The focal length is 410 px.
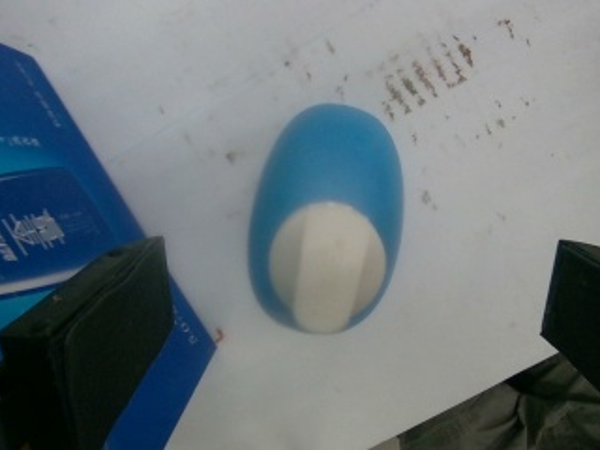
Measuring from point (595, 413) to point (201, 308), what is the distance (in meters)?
0.444

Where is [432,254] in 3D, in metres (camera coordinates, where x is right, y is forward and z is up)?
(0.100, 0.303, -0.022)

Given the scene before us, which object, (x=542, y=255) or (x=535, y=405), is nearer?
(x=542, y=255)

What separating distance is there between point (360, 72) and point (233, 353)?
23.0cm

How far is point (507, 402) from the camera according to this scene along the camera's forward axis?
0.458 meters

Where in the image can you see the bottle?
(330, 160)

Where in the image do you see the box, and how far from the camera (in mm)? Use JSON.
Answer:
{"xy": [2, 205], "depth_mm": 187}

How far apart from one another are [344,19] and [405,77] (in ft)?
0.191

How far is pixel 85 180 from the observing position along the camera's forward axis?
10.29 inches

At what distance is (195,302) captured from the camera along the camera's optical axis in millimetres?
312

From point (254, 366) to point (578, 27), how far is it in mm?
342

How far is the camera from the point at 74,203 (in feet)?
0.779

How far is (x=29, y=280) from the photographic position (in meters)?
0.179

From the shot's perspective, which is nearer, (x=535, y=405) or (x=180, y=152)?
(x=180, y=152)

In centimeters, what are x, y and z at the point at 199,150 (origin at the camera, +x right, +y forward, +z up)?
(-7.1, 29.4, 5.3)

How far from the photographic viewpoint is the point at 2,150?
0.677 ft

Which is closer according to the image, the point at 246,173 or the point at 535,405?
the point at 246,173

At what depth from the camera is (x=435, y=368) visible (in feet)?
1.042

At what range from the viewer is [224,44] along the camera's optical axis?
282mm
